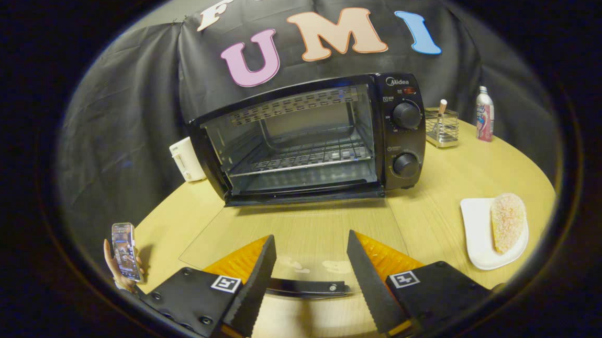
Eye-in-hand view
Point to the wooden table. Answer "unknown" if you can't see it.
x=445, y=185
Any toaster oven in view?
Yes.
